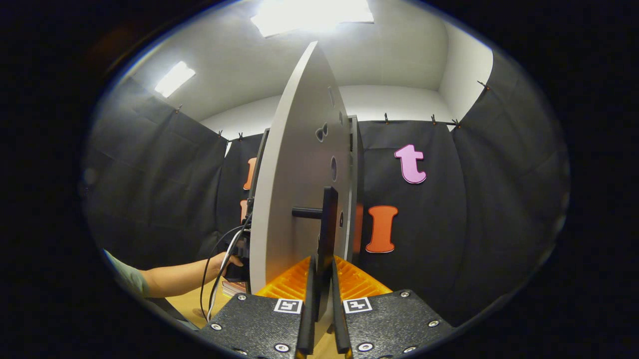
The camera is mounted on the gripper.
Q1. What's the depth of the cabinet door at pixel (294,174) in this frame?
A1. 5.6 inches

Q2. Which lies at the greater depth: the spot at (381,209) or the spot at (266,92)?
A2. The spot at (266,92)

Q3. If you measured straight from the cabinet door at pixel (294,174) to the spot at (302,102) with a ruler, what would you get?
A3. 3.7 inches

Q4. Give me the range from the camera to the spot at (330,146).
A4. 10.2 inches

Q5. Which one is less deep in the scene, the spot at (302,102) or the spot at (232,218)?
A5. The spot at (302,102)

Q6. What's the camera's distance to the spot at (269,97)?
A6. 99.6 inches

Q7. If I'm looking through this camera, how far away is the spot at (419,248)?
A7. 26.6 inches

